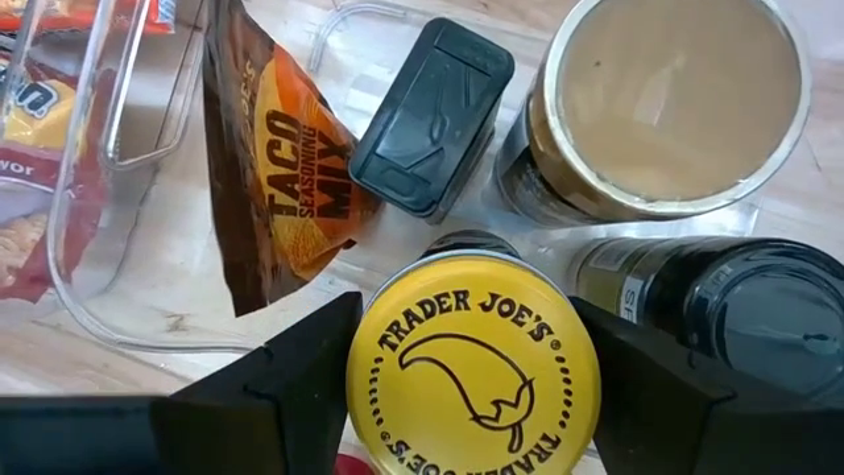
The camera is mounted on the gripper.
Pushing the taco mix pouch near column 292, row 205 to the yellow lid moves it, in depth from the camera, closer
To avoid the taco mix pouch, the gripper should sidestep right.
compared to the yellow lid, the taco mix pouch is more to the left in this shot.
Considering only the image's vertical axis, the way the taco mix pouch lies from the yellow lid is up.
